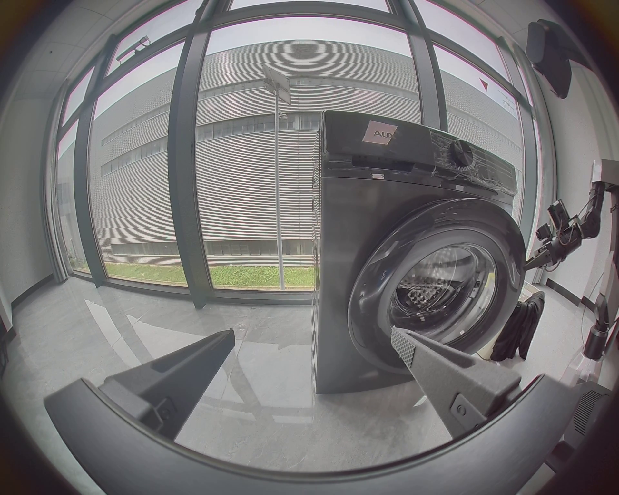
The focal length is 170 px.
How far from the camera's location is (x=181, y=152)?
2.291 ft

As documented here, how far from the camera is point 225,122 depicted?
76.8 centimetres

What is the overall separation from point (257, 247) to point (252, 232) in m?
0.099

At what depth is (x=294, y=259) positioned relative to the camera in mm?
1044

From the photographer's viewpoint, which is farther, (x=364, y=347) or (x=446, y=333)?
(x=446, y=333)

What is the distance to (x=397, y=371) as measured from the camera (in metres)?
0.456

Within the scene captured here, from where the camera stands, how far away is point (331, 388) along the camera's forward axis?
473 mm

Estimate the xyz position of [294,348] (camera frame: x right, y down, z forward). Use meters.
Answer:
(-0.068, 0.482, 0.723)

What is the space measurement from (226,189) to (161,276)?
3.044ft

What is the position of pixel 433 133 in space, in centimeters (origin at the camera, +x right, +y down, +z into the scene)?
(24.6, -22.5, 24.1)

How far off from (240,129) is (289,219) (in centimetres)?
60.8

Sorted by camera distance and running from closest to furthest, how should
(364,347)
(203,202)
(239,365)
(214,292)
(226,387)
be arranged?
1. (364,347)
2. (226,387)
3. (239,365)
4. (203,202)
5. (214,292)

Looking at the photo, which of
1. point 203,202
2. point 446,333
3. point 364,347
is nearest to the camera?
point 364,347

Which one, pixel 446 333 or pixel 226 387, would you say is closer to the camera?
pixel 446 333

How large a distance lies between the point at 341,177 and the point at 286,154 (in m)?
0.722

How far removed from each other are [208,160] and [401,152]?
1021 millimetres

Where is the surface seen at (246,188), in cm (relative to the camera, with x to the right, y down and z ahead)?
(-36.2, -34.3, 89.9)

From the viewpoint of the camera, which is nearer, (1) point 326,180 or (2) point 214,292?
(1) point 326,180

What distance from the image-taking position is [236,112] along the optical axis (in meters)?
0.752

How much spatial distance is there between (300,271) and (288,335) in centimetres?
41.0

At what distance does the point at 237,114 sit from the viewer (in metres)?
0.756

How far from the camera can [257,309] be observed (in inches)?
39.44

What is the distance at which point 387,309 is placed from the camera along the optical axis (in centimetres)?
34.0
